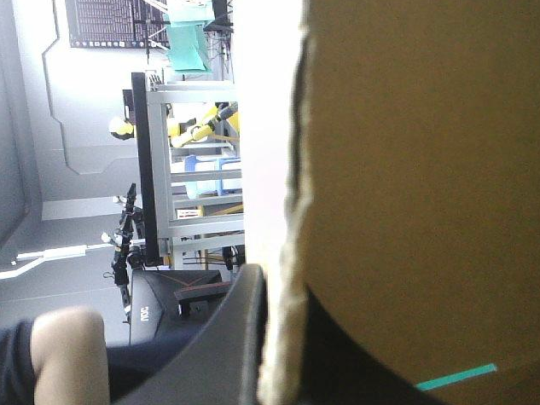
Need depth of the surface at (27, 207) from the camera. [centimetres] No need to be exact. Somewhere near 436 centimetres.
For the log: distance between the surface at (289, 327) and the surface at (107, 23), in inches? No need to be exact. Straight line: 181 inches.
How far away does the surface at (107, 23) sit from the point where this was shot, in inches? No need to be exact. I'd say 158 inches.
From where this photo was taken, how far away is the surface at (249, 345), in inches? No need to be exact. I'd say 3 inches.
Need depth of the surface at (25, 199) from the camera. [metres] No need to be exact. I'd estimate 4.35 metres.
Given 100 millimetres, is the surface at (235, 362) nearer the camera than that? Yes.
